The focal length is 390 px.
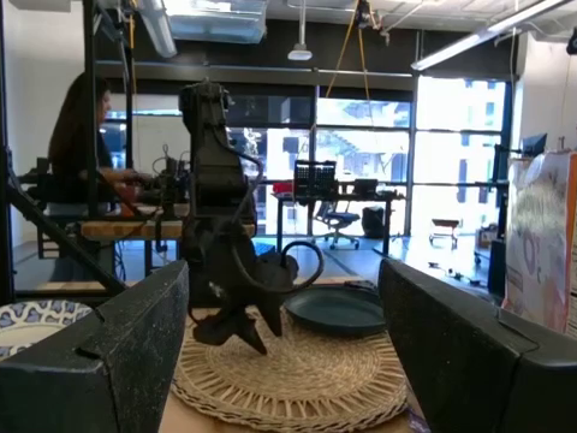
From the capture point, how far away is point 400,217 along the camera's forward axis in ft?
12.76

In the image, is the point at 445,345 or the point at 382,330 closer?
the point at 445,345

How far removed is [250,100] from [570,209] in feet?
11.88

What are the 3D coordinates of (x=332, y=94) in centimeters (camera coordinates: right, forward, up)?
(40.8, 372.3, 116.5)

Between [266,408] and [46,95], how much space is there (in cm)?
333.5

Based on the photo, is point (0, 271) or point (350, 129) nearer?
point (0, 271)

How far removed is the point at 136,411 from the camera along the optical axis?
6.7 centimetres

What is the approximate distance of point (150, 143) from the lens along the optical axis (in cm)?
343.3

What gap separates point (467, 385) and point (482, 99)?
439.4 cm

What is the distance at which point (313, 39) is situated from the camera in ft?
12.03

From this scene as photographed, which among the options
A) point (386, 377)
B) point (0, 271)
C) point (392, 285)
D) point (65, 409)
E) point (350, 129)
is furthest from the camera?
point (350, 129)

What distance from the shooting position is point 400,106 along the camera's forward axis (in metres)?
3.83

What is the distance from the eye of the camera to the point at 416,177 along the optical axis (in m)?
3.84

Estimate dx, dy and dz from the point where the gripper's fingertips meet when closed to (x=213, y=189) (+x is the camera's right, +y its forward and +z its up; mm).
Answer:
(-92, 346, 51)

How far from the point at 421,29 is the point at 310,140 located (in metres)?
1.51

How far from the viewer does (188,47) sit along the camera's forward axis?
3.50 metres

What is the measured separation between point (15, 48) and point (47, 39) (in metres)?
0.25

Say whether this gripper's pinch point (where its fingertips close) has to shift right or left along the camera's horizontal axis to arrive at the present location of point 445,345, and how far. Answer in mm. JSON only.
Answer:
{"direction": "right", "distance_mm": 30}

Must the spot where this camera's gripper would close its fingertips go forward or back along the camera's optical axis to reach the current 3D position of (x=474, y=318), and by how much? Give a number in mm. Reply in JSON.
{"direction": "back", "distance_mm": 37}

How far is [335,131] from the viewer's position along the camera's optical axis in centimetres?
373.4

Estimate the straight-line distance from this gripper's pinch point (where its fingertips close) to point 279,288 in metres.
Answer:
0.35

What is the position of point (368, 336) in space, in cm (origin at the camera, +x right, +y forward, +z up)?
(11.1, 55.6, -16.9)

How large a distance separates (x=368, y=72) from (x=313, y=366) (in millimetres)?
3700

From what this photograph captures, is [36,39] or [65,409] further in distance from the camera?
[36,39]

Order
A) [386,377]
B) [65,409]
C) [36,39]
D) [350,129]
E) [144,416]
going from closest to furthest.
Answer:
[65,409] < [144,416] < [386,377] < [36,39] < [350,129]

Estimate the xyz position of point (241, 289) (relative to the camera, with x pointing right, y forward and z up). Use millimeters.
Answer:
(-55, 435, -82)

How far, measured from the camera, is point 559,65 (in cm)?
360.3
